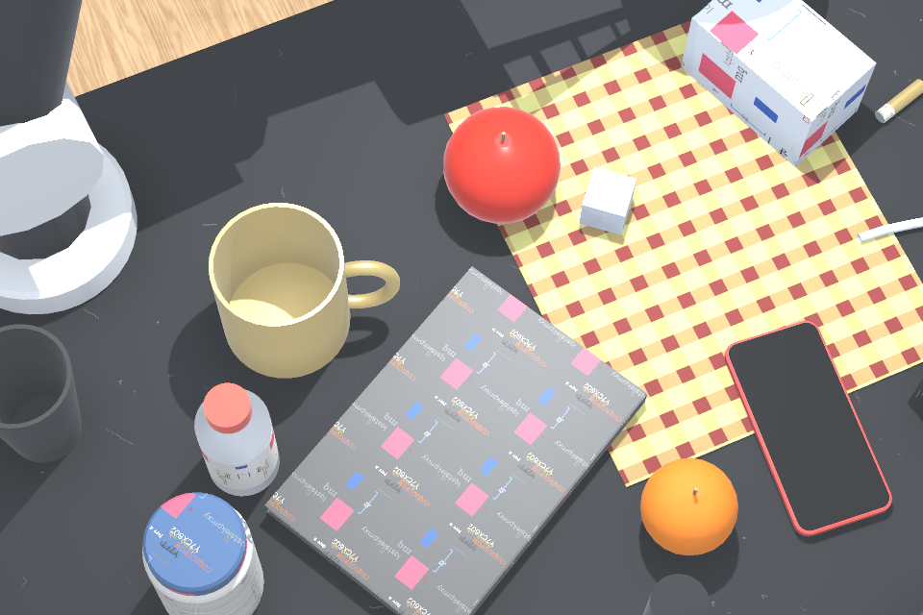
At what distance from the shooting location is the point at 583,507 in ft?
4.418

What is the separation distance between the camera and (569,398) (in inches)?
53.47

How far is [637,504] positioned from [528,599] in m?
0.101

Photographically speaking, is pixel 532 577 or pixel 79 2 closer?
pixel 79 2

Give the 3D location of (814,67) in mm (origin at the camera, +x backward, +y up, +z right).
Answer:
(-1396, 170, 251)

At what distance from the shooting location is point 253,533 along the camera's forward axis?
52.65 inches

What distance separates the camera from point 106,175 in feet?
4.601

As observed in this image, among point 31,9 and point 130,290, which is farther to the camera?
point 130,290

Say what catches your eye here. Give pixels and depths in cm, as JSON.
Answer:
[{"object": "cup", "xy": [35, 392], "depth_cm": 136.3}, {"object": "mug", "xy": [286, 284], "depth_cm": 140.4}]

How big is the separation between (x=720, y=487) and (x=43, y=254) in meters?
0.493

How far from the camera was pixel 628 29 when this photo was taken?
58.78 inches

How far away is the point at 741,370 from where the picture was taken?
137.6 centimetres

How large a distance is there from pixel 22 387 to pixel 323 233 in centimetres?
23.4

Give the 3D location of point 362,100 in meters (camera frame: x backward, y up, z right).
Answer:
(-1.467, 0.155, -0.074)

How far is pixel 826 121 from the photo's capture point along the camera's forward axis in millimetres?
1414

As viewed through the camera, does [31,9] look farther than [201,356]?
No

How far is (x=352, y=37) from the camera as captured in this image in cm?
148.8

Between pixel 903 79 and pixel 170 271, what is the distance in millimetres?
565
